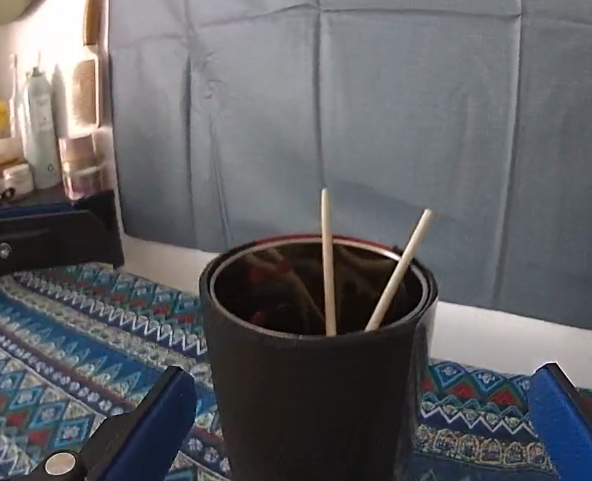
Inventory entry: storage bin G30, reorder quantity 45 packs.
Operator: Please tell me the depth of the spot at pixel column 349, row 372 as seen from the camera. Reply in plain English.
Robot: Around 16.1 centimeters.
Operator: How far from the camera would you say the spot at pixel column 396, row 396 is? Reply in plain English.
Robot: The depth is 17.4 centimeters.
Operator: Find which of the grey cloth at column 504, row 56 and the spot at pixel column 301, row 379 lies farther from the camera. Reply in plain English.
Robot: The grey cloth at column 504, row 56 is the more distant one.
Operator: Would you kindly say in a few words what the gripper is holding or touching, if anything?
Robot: Nothing that can be seen
Operator: Is the distance from the camera to the spot at pixel column 31, row 332 greater than the distance to the spot at pixel column 234, row 252?
Robot: yes
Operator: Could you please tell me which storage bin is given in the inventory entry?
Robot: Bin G30
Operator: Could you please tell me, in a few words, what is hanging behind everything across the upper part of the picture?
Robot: A creased grey-blue cloth
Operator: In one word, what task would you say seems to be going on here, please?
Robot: Sorting
